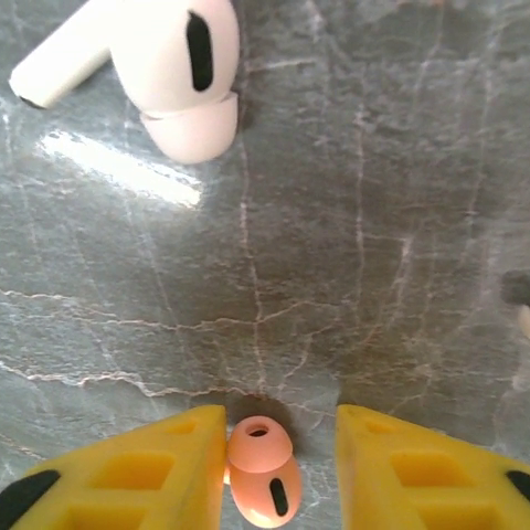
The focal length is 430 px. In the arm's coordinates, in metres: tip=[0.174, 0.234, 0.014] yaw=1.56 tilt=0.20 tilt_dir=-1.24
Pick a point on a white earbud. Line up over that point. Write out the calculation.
White earbud: at (172, 49)
Going straight down, the gripper lands at: (281, 423)
Gap right in the image ≈ -0.010 m
Gap up in the image ≈ 0.074 m
Image right, in the arm's axes = (cos(yaw), sin(yaw)) = (cos(1.56), sin(1.56)) = (0.011, 1.000)
Image up, in the arm's axes = (-sin(yaw), cos(yaw)) = (-1.000, 0.011)
Move = gap right × image right + gap up × image up = -0.010 × (0.011, 1.000) + 0.074 × (-1.000, 0.011) = (-0.074, -0.009) m
New position = tip + move = (0.174, 0.234) + (-0.074, -0.009) = (0.100, 0.225) m
Distance to move = √((-0.074)² + (-0.009)²) = 0.075 m
Lined up already (within 0.02 m)? 0.075 ≥ 0.02, so no
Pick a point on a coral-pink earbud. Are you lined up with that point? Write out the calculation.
Coral-pink earbud: at (264, 475)
Going straight down, the gripper lands at: (281, 423)
Gap right in the image ≈ -0.002 m
Gap up in the image ≈ -0.005 m
Image right, in the arm's axes = (cos(yaw), sin(yaw)) = (cos(1.56), sin(1.56)) = (0.011, 1.000)
Image up, in the arm's axes = (-sin(yaw), cos(yaw)) = (-1.000, 0.011)
Move = gap right × image right + gap up × image up = -0.002 × (0.011, 1.000) + (-0.005) × (-1.000, 0.011) = (0.005, -0.002) m
New position = tip + move = (0.174, 0.234) + (0.005, -0.002) = (0.179, 0.232) m
Distance to move = √(0.005² + (-0.002)²) = 0.005 m
Lined up (within 0.02 m)? 0.005 < 0.02, so yes
